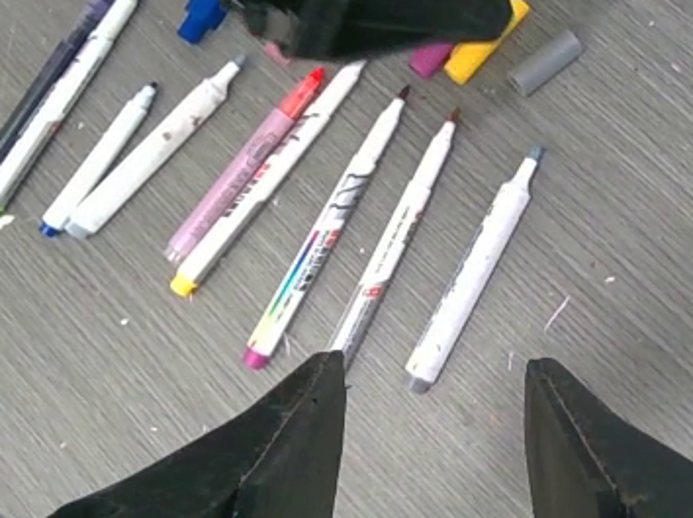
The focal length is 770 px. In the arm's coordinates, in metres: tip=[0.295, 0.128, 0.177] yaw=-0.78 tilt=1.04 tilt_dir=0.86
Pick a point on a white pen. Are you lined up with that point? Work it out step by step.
White pen: at (457, 305)
Spot straight below the gripper: (492, 387)
Gap right in the image: about -0.013 m
Gap up in the image: about 0.032 m
Image right, in the arm's axes = (cos(yaw), sin(yaw)) = (cos(-0.78), sin(-0.78)) = (0.711, -0.703)
Image up, in the arm's axes = (-sin(yaw), cos(yaw)) = (0.703, 0.711)
Move = gap right * image right + gap up * image up = -0.013 * (0.711, -0.703) + 0.032 * (0.703, 0.711) = (0.013, 0.032) m
Target = tip + move = (0.295, 0.128) + (0.013, 0.032) = (0.308, 0.160) m
Distance to move = sqrt(0.013^2 + 0.032^2) = 0.035 m
Lined up (within 0.02 m)? 0.035 >= 0.02, so no
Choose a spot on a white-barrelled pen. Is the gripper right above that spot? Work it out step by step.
White-barrelled pen: at (104, 155)
Spot straight below the gripper: (492, 387)
Gap right in the image: about -0.172 m
Gap up in the image: about 0.104 m
Image right, in the arm's axes = (cos(yaw), sin(yaw)) = (cos(-0.78), sin(-0.78)) = (0.711, -0.703)
Image up, in the arm's axes = (-sin(yaw), cos(yaw)) = (0.703, 0.711)
Move = gap right * image right + gap up * image up = -0.172 * (0.711, -0.703) + 0.104 * (0.703, 0.711) = (-0.049, 0.195) m
Target = tip + move = (0.295, 0.128) + (-0.049, 0.195) = (0.246, 0.323) m
Distance to move = sqrt((-0.049)^2 + 0.195^2) = 0.201 m
Lined up (within 0.02 m)? 0.201 >= 0.02, so no
